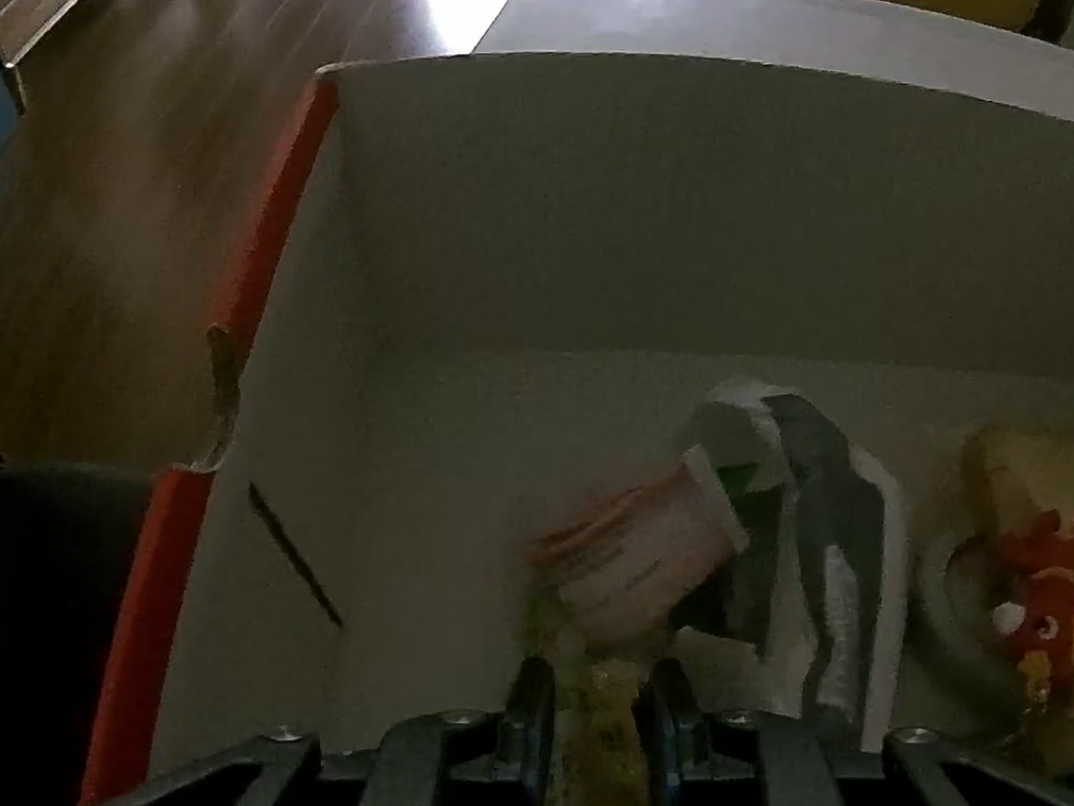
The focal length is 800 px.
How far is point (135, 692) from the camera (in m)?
0.095
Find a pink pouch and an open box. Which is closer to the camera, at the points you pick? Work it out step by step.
Pink pouch: pixel (642, 563), depth ≈ 17.2 cm
Open box: pixel (823, 228), depth ≈ 21.5 cm
Comparison: 17.2 < 21.5
Closer: pink pouch
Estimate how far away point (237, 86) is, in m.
1.626
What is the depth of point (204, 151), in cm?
149.5
